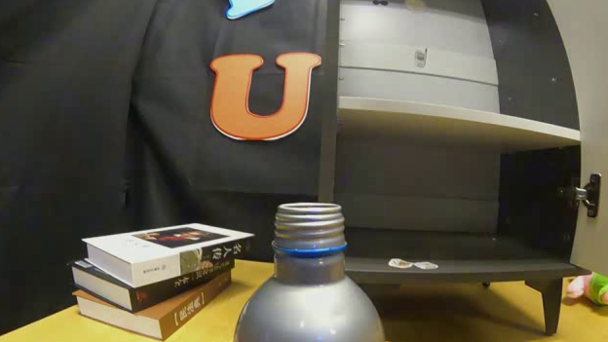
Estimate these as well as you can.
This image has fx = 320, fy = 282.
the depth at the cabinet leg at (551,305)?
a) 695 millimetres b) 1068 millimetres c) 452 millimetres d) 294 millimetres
d)
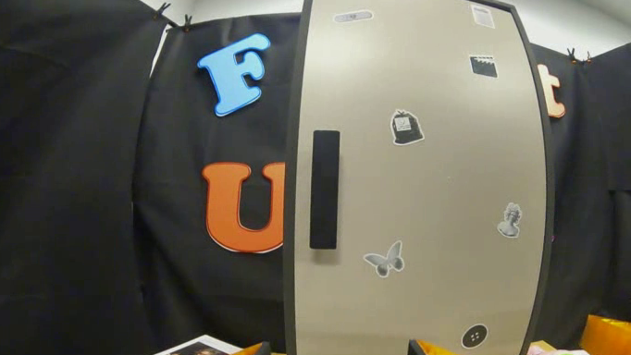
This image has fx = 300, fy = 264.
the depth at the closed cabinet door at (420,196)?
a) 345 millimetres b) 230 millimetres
a)
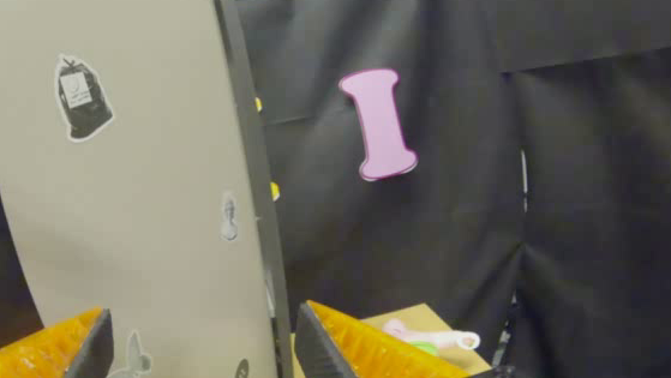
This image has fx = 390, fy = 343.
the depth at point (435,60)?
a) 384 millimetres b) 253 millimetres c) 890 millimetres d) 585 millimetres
c)
